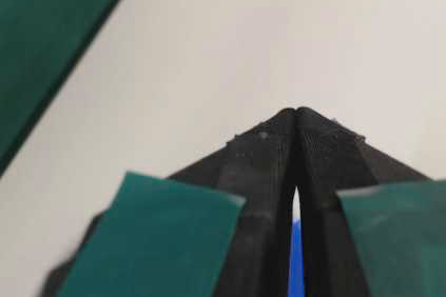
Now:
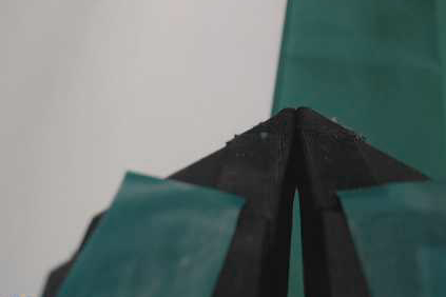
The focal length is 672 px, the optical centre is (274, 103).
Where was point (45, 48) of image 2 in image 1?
out of view
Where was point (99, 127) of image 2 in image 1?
[356, 42]
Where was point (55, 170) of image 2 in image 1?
[308, 78]
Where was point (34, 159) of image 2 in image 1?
[289, 61]
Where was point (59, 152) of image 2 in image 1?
[314, 60]
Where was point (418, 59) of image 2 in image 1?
out of view
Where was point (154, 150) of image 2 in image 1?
[407, 81]
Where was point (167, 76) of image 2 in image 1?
out of view
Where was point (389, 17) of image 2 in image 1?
out of view
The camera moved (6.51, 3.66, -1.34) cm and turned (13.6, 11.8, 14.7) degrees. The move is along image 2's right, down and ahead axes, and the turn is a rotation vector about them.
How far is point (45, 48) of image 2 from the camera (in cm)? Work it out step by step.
In image 1: out of view, so can't triangulate
Depth by eye ≈ 39.2 cm
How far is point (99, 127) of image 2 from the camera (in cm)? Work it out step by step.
In image 1: (356, 42)
Lens distortion: small
Without the rotation = (356, 42) rotated by (-13.6, -11.8, -14.7) degrees = (220, 200)
Disparity in x = 220 - 99 = 121 px
Pixels from centre = 220 - 274 = -54 px
Depth = (focal length * move right - pixels from centre * move ahead) / disparity = (672 * 6.51 - (-54) * (-1.34)) / 121 = (4374.72 - 72.36) / 121 = 4302.36 / 121 = 35.6 cm
